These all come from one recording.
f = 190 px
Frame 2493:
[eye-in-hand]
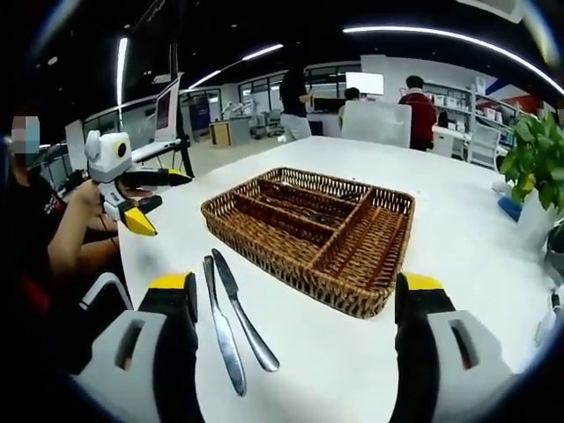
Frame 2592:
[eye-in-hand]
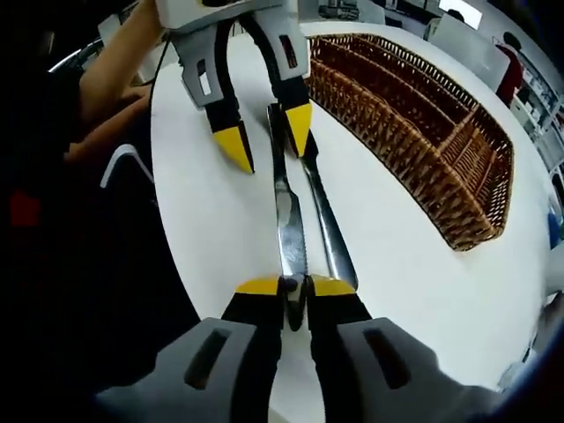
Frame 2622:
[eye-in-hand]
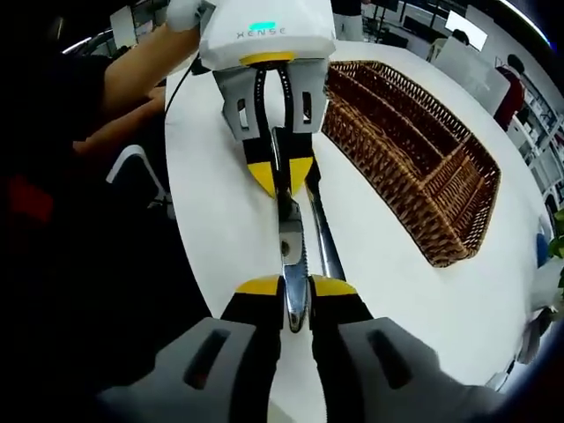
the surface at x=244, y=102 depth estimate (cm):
12.9
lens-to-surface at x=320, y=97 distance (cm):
12.9
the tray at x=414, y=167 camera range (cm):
21.1
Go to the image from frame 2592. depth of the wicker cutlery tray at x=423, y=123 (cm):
16.9
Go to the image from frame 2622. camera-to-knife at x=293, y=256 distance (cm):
13.2
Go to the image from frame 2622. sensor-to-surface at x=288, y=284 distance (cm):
12.4
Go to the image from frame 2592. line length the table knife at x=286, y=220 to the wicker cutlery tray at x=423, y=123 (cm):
19.3
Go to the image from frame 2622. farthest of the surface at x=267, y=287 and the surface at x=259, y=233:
surface at x=259, y=233
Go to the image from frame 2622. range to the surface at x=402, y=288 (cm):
14.6
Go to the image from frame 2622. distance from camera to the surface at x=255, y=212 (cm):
18.3
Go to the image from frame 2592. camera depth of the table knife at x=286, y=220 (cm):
14.5
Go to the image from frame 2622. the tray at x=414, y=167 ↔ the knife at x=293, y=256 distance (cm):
20.1
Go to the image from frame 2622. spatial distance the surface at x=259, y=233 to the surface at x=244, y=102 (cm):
11.6
